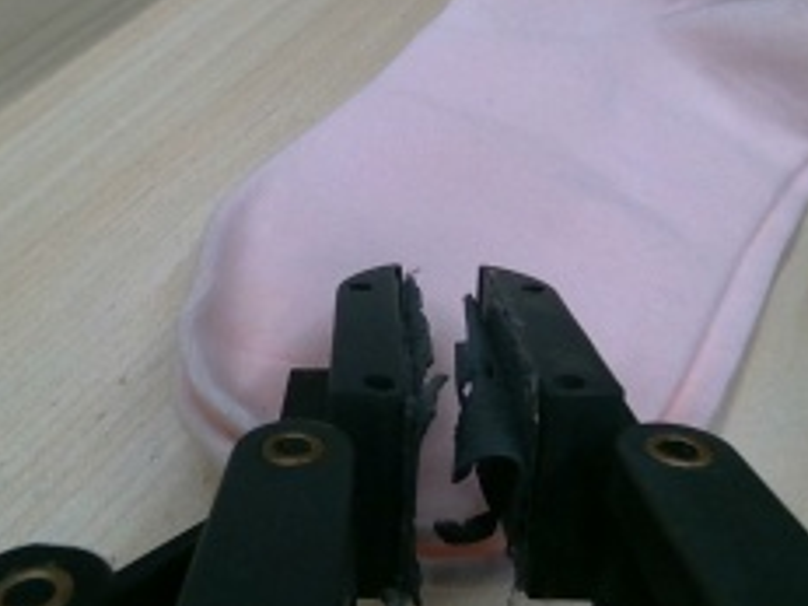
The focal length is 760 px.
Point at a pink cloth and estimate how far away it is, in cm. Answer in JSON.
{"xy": [606, 127], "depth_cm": 15.7}
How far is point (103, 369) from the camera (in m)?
0.128
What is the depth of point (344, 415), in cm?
7.7
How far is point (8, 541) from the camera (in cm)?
11.3
